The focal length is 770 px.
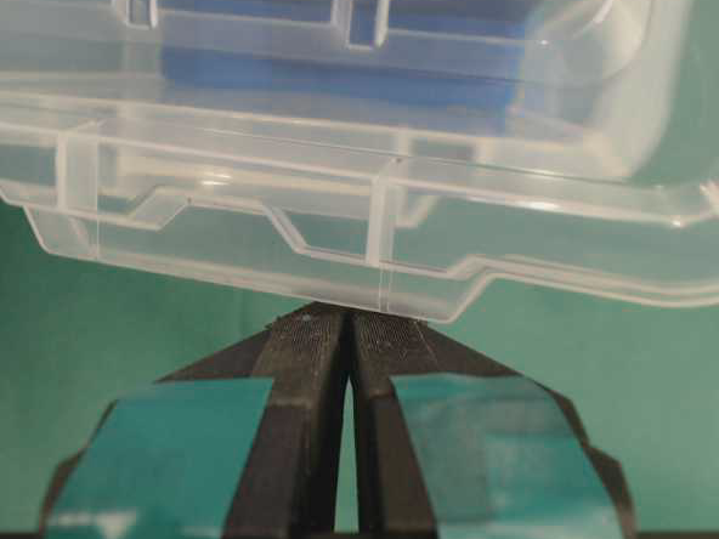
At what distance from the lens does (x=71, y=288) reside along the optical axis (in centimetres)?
37.6

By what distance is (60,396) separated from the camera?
385 mm

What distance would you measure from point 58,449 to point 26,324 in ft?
0.219

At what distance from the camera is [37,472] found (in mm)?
392

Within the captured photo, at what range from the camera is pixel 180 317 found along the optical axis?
375mm

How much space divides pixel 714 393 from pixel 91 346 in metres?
0.299

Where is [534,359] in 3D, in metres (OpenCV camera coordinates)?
(0.082, 0.043, 0.366)

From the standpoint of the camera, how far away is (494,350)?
36.7 centimetres

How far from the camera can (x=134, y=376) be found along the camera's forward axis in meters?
0.382

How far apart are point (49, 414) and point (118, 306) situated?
0.069 meters

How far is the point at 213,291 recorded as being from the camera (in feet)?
1.219

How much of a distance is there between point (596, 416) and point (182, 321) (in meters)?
0.204

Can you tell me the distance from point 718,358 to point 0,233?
1.137 ft

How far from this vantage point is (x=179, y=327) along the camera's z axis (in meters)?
0.376

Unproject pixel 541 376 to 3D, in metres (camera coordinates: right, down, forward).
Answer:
(0.086, 0.051, 0.368)

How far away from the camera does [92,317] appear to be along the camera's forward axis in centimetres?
37.8

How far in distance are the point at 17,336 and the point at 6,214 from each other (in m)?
0.061

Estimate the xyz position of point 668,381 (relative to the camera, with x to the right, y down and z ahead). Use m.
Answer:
(0.144, 0.052, 0.364)
